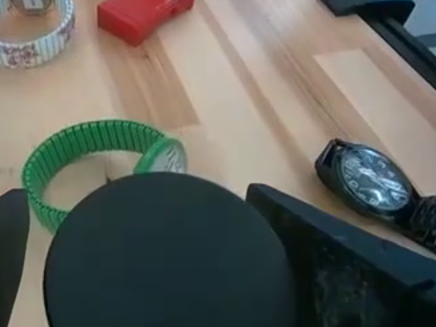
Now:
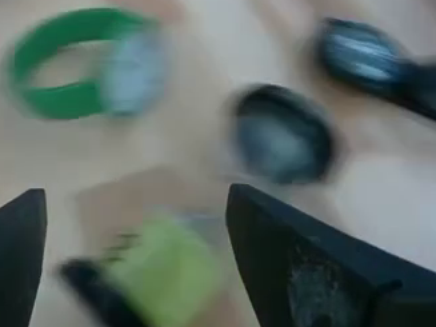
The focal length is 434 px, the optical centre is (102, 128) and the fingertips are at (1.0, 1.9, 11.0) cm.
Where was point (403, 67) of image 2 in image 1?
[410, 200]
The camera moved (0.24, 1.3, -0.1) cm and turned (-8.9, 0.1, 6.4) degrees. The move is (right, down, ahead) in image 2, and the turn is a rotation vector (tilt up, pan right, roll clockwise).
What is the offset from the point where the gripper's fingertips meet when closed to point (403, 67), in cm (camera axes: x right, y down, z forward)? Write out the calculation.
In image 1: (410, 200)
Lens distortion: small
With the camera's turn undone = (410, 200) rotated by (8.9, -0.1, -6.4) degrees = (409, 98)
Disparity in y = 98 - 67 = 31 px
Pixels from centre = 98 - 128 = -30 px
Depth = (focal length × move down - pixels from centre × move ahead) / disparity = (434 × 1.3 - (-30) × (-0.1)) / 31 = (564.2 - 3) / 31 = 561.2 / 31 = 18.1 cm
Right of the camera ≈ 12.7 cm
Down from the camera ≈ -2.6 cm
Offset = (right, down, depth) - fingertips = (12.7, -2.6, 18.1) - (1.0, 1.9, 11.0) = (11.7, -4.5, 7.1) cm
Would the fingertips close on that exact spot? no
